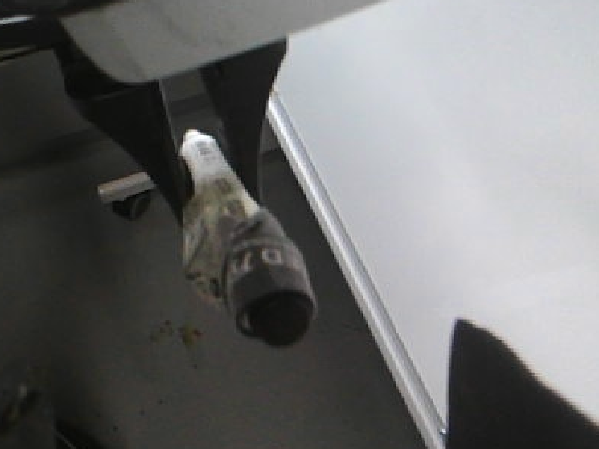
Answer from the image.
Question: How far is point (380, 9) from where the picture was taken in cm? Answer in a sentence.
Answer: The camera is 43.6 cm from point (380, 9).

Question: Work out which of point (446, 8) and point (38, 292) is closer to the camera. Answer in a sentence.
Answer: That's point (446, 8).

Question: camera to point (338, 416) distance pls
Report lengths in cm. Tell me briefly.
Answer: Looks like 108.3 cm.

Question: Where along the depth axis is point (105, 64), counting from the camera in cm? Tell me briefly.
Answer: About 12.5 cm from the camera.

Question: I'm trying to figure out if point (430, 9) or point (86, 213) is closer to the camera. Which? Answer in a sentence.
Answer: Point (430, 9) sits closer.

